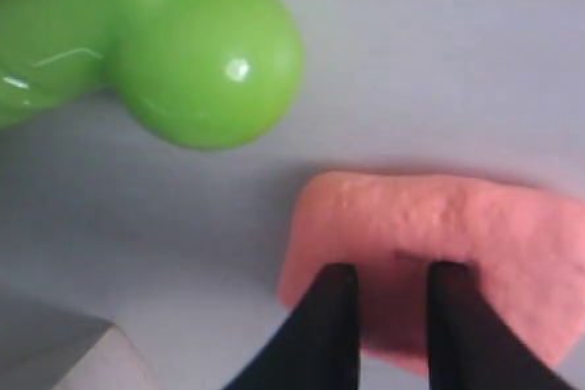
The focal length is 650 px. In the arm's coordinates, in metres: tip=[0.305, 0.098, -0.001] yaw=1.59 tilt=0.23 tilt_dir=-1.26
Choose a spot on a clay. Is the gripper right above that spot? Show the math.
Clay: pixel (509, 237)
Going straight down, the gripper lands at: (396, 313)
Offset right in the image ~ 0.018 m
Offset up in the image ~ 0.019 m
Image right, in the arm's axes = (cos(yaw), sin(yaw)) = (cos(1.59), sin(1.59)) = (-0.019, 1.000)
Image up, in the arm's axes = (-sin(yaw), cos(yaw)) = (-1.000, -0.019)
Move = offset right * image right + offset up * image up = 0.018 * (-0.019, 1.000) + 0.019 * (-1.000, -0.019) = (-0.019, 0.018) m
Goal = tip + move = (0.305, 0.098) + (-0.019, 0.018) = (0.286, 0.116) m
Distance to move = sqrt((-0.019)**2 + 0.018**2) = 0.026 m
Lined up (within 0.02 m)? 0.026 >= 0.02, so no
